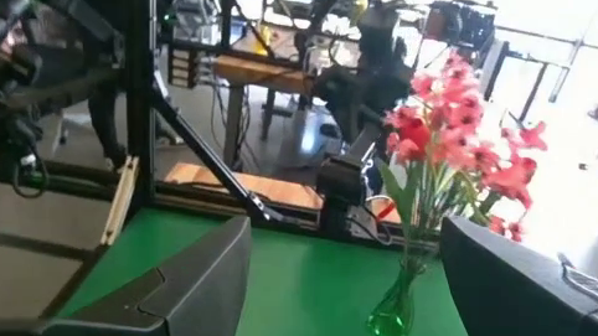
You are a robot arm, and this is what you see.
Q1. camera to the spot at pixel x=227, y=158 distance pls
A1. From where the picture was taken, the spot at pixel x=227, y=158 is about 74.4 inches away.

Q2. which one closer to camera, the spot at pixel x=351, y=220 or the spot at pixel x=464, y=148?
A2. Of the spot at pixel x=351, y=220 and the spot at pixel x=464, y=148, the shallower in depth is the spot at pixel x=464, y=148.

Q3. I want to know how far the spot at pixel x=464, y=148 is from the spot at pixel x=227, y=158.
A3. Between the spot at pixel x=464, y=148 and the spot at pixel x=227, y=158, the distance is 62.5 inches.

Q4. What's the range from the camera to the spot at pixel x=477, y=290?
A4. The estimated depth of the spot at pixel x=477, y=290 from the camera is 3.4 inches.

